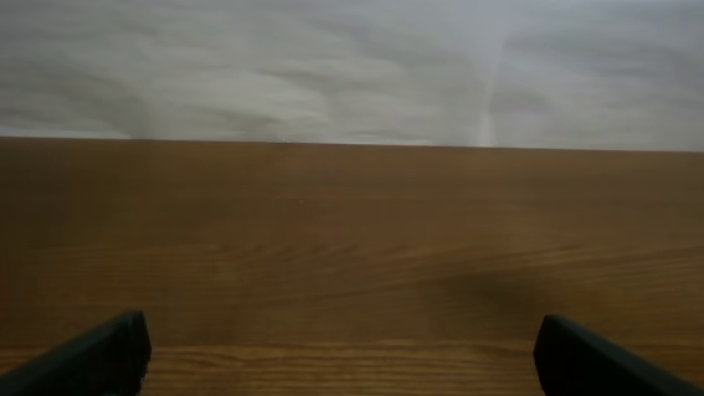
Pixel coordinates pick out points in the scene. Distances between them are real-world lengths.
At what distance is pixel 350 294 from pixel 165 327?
0.507 feet

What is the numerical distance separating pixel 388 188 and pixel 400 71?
0.621ft

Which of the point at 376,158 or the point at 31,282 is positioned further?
the point at 376,158

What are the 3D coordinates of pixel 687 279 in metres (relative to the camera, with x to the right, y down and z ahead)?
(0.328, 0.080, 0.405)

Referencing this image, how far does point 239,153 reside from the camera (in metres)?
0.601

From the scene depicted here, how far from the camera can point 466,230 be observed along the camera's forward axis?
45.8 cm

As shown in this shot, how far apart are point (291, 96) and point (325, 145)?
9.5cm

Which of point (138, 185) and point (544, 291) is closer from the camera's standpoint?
point (544, 291)

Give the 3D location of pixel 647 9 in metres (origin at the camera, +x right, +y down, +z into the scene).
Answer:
(0.421, -0.269, 0.578)

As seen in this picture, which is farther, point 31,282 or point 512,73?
point 512,73

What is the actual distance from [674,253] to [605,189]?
0.469 ft

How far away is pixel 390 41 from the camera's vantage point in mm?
576

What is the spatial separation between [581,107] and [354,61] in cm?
37.3

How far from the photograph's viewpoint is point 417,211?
0.487 m

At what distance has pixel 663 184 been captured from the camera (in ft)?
1.927

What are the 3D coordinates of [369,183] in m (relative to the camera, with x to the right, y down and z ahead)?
(0.023, -0.020, 0.540)

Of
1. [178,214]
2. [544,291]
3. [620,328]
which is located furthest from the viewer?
[178,214]

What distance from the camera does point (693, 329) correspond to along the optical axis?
0.348m

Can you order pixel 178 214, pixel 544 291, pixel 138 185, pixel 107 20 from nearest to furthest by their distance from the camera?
pixel 544 291
pixel 178 214
pixel 138 185
pixel 107 20

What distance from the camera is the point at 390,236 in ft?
1.443

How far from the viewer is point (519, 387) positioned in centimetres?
29.0

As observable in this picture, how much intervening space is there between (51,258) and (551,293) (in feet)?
1.560

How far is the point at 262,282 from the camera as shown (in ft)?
1.203
